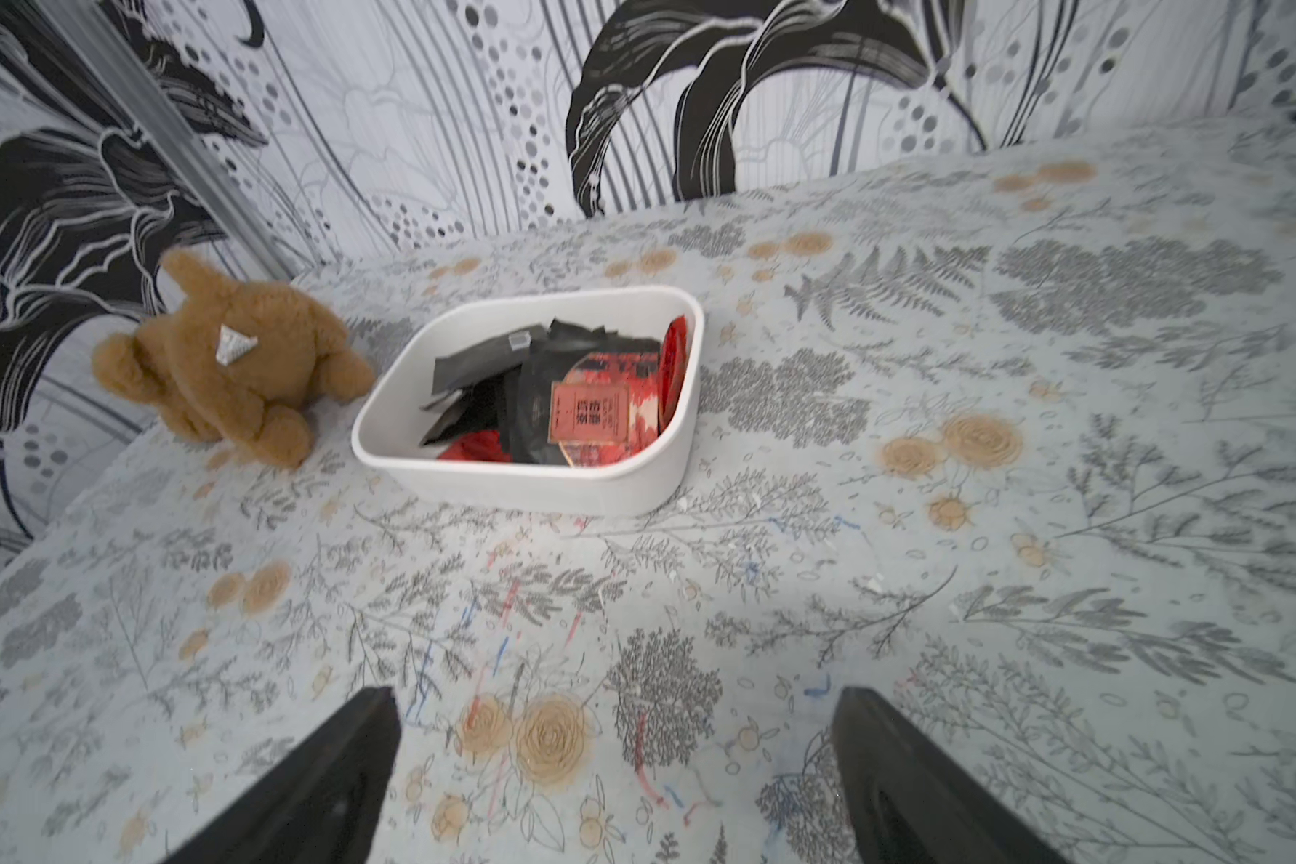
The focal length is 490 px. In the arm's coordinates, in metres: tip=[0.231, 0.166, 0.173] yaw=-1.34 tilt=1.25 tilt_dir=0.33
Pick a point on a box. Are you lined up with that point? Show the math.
Box: pixel (529, 488)
Where the gripper would land if lowered vertically: (725, 840)
Error right in the picture ~ -0.090 m
Error up in the picture ~ 0.159 m
Picture right, in the arm's axes = (cos(yaw), sin(yaw)) = (cos(-1.34), sin(-1.34)) = (0.229, -0.973)
Picture up, in the arm's axes = (-sin(yaw), cos(yaw)) = (0.973, 0.229)
Move = error right * picture right + error up * picture up = -0.090 * (0.229, -0.973) + 0.159 * (0.973, 0.229) = (0.134, 0.124) m
Goal = tip + move = (0.231, 0.166) + (0.134, 0.124) = (0.365, 0.290) m
Length of the move = sqrt(0.134**2 + 0.124**2) = 0.183 m
Lined up (within 0.02 m)? 0.183 >= 0.02, so no
